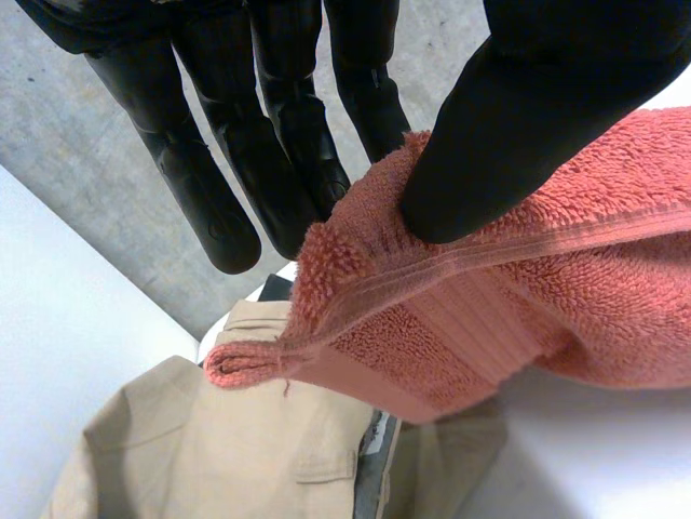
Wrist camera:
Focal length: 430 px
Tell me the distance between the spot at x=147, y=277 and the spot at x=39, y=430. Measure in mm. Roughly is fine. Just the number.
322
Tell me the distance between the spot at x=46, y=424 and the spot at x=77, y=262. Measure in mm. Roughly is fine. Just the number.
262
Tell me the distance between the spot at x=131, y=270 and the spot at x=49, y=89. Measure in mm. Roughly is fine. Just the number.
302
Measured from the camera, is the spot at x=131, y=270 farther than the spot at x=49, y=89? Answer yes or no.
Yes.
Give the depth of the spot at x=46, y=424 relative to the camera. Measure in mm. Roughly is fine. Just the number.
484
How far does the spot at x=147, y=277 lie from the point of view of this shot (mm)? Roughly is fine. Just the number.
751
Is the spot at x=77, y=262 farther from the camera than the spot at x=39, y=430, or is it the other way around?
spot at x=77, y=262
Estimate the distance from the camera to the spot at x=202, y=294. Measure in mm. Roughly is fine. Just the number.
787
